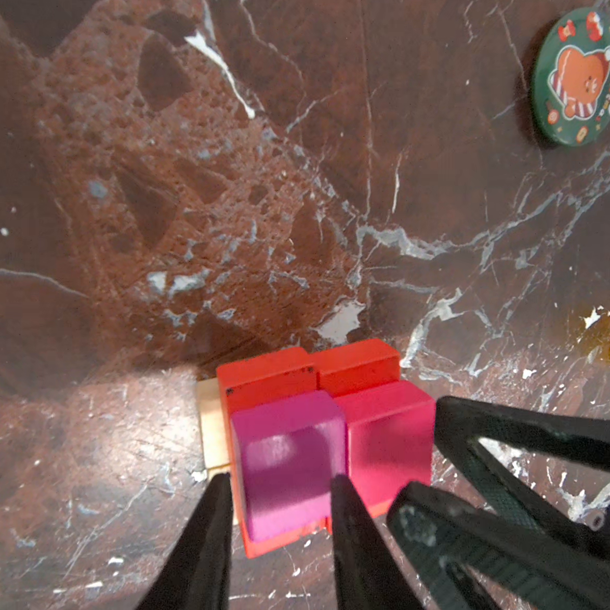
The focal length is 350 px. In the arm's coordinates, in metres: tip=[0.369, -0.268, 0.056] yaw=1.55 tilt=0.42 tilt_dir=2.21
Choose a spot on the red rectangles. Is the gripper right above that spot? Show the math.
Red rectangles: pixel (357, 363)
Spot straight below the gripper: (282, 497)
Error right in the picture ≈ 0.031 m
Error up in the picture ≈ 0.026 m
Picture right, in the arm's axes = (cos(yaw), sin(yaw)) = (cos(1.55), sin(1.55)) = (0.021, 1.000)
Picture up, in the arm's axes = (-sin(yaw), cos(yaw)) = (-1.000, 0.021)
Move = error right × picture right + error up × picture up = 0.031 × (0.021, 1.000) + 0.026 × (-1.000, 0.021) = (-0.025, 0.032) m
Goal = tip + move = (0.369, -0.268) + (-0.025, 0.032) = (0.344, -0.236) m
Distance to move = √((-0.025)² + 0.032²) = 0.041 m
Lined up (within 0.02 m)? 0.041 ≥ 0.02, so no
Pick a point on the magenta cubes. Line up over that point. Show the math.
Magenta cubes: pixel (292, 462)
Spot straight below the gripper: (282, 497)
Error right in the picture ≈ 0.003 m
Error up in the picture ≈ 0.010 m
Picture right, in the arm's axes = (cos(yaw), sin(yaw)) = (cos(1.55), sin(1.55)) = (0.021, 1.000)
Picture up, in the arm's axes = (-sin(yaw), cos(yaw)) = (-1.000, 0.021)
Move = error right × picture right + error up × picture up = 0.003 × (0.021, 1.000) + 0.010 × (-1.000, 0.021) = (-0.010, 0.003) m
Goal = tip + move = (0.369, -0.268) + (-0.010, 0.003) = (0.359, -0.265) m
Distance to move = √((-0.010)² + 0.003²) = 0.010 m
Lined up before the move (within 0.02 m)? 0.010 < 0.02, so yes
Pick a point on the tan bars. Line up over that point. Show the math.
Tan bars: pixel (211, 419)
Spot straight below the gripper: (282, 497)
Error right in the picture ≈ -0.013 m
Error up in the picture ≈ 0.009 m
Picture right, in the arm's axes = (cos(yaw), sin(yaw)) = (cos(1.55), sin(1.55)) = (0.021, 1.000)
Picture up, in the arm's axes = (-sin(yaw), cos(yaw)) = (-1.000, 0.021)
Move = error right × picture right + error up × picture up = -0.013 × (0.021, 1.000) + 0.009 × (-1.000, 0.021) = (-0.009, -0.013) m
Goal = tip + move = (0.369, -0.268) + (-0.009, -0.013) = (0.360, -0.281) m
Distance to move = √((-0.009)² + (-0.013)²) = 0.016 m
Lined up before the move (within 0.02 m)? 0.016 < 0.02, so yes
